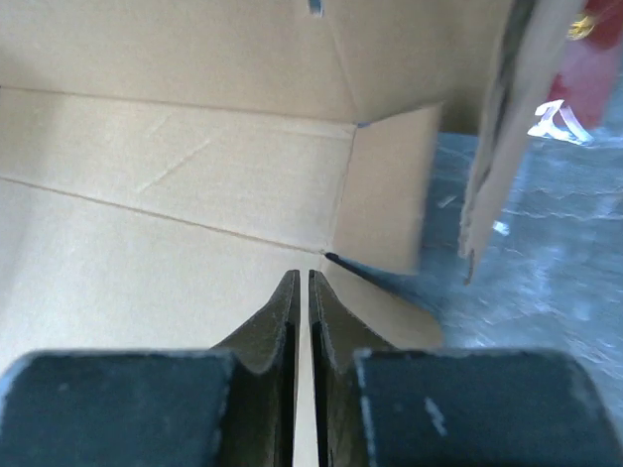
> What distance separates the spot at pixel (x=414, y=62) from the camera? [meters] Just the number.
0.132
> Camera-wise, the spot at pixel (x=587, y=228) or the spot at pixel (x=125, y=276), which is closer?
spot at pixel (x=587, y=228)
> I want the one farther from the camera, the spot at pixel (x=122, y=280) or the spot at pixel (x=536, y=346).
spot at pixel (x=122, y=280)
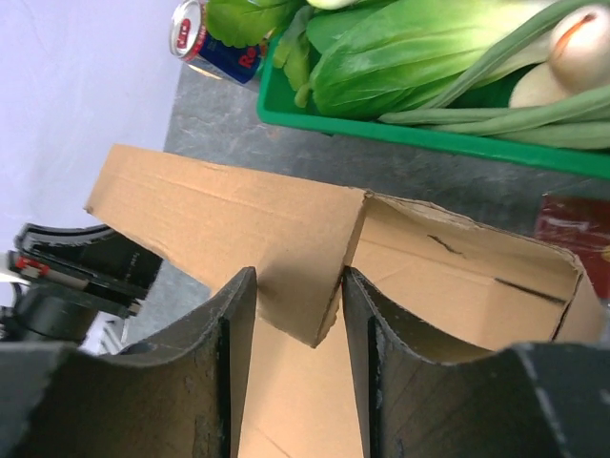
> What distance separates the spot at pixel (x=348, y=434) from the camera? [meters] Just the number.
0.340
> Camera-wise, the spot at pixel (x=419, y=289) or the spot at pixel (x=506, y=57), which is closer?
spot at pixel (x=506, y=57)
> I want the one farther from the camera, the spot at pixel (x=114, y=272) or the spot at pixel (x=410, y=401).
spot at pixel (x=114, y=272)
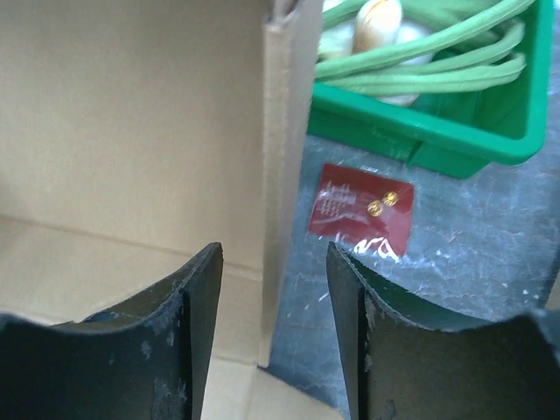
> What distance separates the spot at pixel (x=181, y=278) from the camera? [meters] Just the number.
0.104
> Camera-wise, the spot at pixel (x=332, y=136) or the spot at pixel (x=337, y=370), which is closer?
spot at pixel (x=337, y=370)
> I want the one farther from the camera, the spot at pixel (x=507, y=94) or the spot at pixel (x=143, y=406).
spot at pixel (x=507, y=94)
